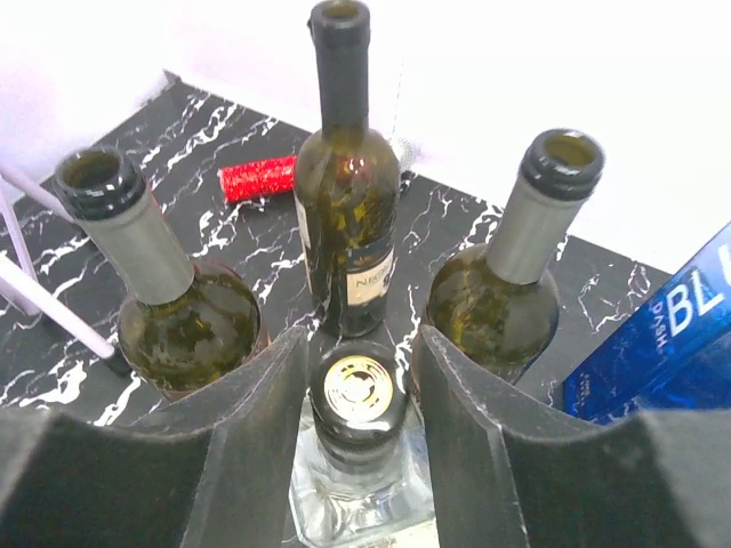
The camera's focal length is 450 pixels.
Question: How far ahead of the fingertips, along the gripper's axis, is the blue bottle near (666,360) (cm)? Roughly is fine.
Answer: 5 cm forward.

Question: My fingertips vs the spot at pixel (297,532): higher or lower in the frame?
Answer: The fingertips are higher in the frame.

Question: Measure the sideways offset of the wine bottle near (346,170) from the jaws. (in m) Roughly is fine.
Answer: About 0.01 m to the left, I think.

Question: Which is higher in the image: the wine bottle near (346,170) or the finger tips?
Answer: In the image, the wine bottle near (346,170) appears higher than the finger tips.

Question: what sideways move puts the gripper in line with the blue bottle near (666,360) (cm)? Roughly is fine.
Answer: 18 cm to the right, approximately.

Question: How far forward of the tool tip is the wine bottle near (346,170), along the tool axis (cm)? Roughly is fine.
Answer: 15 cm forward.

